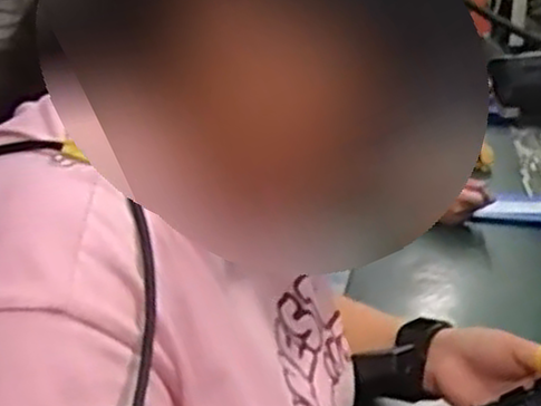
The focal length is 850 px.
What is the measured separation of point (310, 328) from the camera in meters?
0.618

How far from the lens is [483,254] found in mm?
1197

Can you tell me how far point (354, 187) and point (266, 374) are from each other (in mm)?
195

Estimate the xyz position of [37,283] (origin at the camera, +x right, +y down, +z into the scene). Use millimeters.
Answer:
(-99, 34, 384)

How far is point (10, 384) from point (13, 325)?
2.4 cm

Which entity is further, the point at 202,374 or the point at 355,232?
the point at 355,232

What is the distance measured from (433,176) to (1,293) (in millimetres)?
391

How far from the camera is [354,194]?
666 millimetres

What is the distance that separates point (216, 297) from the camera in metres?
0.499

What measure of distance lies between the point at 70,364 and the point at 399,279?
732mm

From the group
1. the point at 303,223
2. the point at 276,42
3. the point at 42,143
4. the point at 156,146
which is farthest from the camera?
the point at 303,223

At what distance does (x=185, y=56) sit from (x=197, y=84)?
0.027 meters

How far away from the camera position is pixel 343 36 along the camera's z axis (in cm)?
53.6

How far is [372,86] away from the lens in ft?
1.910

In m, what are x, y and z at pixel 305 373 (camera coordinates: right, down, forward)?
(0.024, 0.113, 0.584)

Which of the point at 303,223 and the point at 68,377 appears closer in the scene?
the point at 68,377

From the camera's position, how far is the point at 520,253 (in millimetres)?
1175

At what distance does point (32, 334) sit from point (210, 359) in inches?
4.46

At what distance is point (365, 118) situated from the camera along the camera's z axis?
1.986ft

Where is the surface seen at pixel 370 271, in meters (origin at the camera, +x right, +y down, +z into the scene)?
(0.124, 0.084, 1.055)

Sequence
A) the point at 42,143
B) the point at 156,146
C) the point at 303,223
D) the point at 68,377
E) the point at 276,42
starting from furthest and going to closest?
the point at 303,223 > the point at 156,146 > the point at 276,42 > the point at 42,143 > the point at 68,377

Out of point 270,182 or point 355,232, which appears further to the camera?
point 355,232

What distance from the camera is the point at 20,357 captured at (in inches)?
14.80
